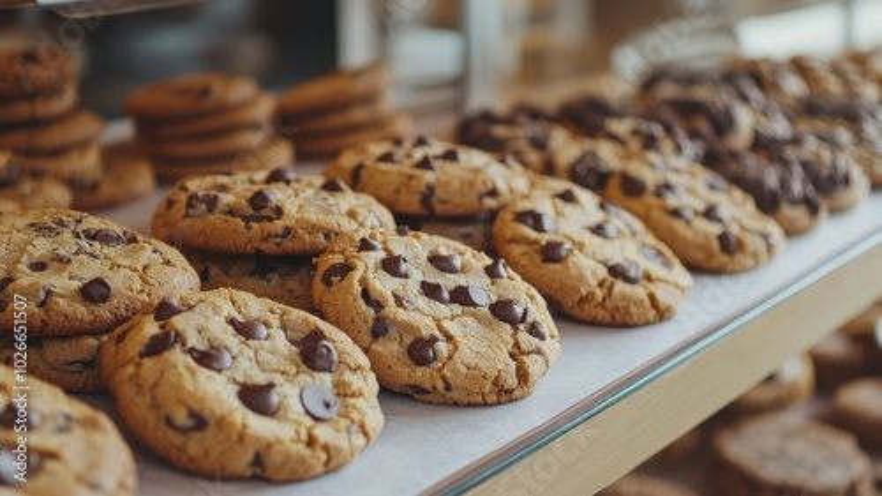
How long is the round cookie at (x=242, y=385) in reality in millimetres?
87 millimeters
